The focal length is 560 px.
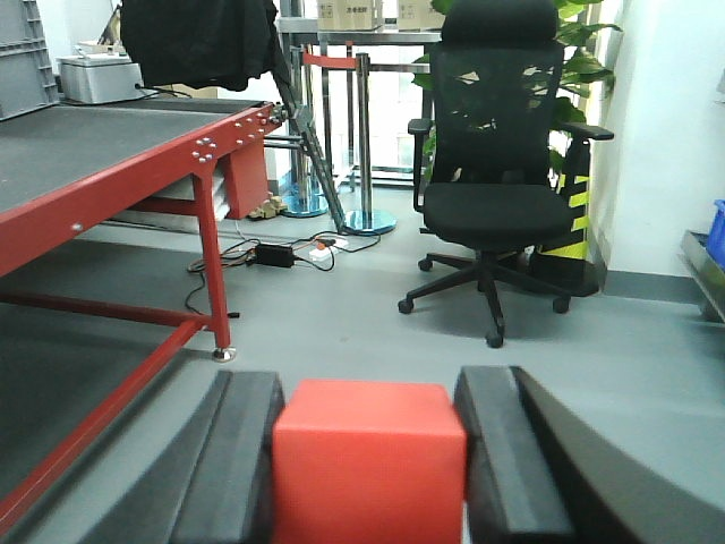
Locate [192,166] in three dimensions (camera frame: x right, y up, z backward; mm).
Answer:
(-473, 236, -1549)

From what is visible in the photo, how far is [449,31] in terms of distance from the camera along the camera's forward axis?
2.035 meters

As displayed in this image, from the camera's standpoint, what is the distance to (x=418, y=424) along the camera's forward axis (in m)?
0.090

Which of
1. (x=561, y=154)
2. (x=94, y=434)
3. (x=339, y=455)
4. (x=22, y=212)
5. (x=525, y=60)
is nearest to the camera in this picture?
(x=339, y=455)

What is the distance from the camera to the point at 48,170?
1.238m

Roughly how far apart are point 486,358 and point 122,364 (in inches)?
47.36

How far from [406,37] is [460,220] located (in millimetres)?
1253

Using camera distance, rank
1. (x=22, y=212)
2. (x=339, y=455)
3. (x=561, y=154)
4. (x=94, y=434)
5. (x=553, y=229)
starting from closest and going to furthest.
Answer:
(x=339, y=455), (x=22, y=212), (x=94, y=434), (x=553, y=229), (x=561, y=154)

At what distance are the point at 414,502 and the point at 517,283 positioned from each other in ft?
7.053

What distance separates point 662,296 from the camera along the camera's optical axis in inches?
85.01

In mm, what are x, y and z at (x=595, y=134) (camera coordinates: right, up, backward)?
(729, 369, -1772)

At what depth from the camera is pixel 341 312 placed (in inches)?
84.27

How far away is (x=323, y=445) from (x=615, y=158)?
2315mm

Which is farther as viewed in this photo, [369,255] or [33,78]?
[369,255]

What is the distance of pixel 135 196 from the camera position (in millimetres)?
1329

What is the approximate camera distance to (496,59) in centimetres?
206.6

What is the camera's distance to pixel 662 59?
6.157ft

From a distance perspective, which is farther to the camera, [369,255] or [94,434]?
[369,255]

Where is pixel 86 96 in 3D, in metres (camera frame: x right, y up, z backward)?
(-0.964, 0.540, -1.966)

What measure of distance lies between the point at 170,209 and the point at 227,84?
482mm

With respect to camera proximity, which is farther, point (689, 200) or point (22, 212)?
point (689, 200)

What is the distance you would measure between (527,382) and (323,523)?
0.042 meters

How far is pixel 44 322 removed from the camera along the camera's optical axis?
6.970ft
